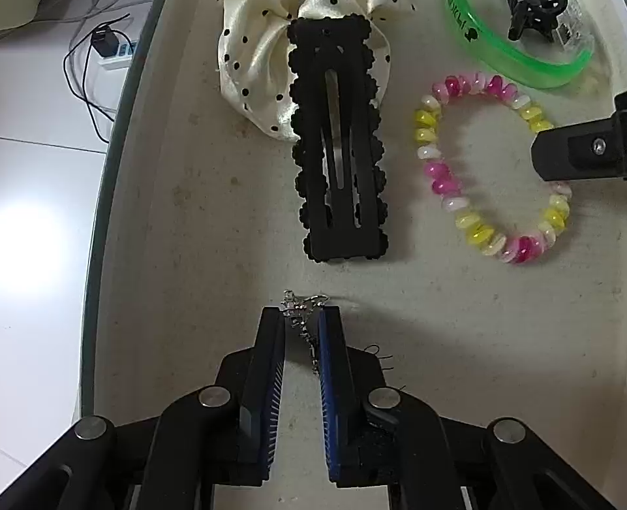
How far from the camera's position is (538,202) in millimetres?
138

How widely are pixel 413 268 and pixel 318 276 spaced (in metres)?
0.033

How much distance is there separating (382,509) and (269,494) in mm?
42

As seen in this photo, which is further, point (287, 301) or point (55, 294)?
point (55, 294)

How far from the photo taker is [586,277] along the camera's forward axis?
0.136m

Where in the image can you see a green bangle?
(469, 31)

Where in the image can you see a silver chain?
(303,309)

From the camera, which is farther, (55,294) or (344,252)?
(55,294)

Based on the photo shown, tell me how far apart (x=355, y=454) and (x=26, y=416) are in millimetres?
954

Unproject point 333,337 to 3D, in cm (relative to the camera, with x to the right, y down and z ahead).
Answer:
(0.5, 2.2, 10.6)

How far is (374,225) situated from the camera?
129 mm

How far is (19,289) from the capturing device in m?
0.708

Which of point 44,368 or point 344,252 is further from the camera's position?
point 44,368

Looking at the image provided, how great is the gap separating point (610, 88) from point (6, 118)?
1120 millimetres

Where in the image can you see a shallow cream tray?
(117,194)

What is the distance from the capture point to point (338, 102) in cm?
12.3

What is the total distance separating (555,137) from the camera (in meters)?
0.118

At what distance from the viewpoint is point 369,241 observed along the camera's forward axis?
12.9 cm

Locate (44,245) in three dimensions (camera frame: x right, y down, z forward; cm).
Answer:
(-56.7, -0.8, 71.7)

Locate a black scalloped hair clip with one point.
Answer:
[338, 149]

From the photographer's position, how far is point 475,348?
0.435 ft

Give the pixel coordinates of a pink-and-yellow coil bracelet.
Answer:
(436, 155)
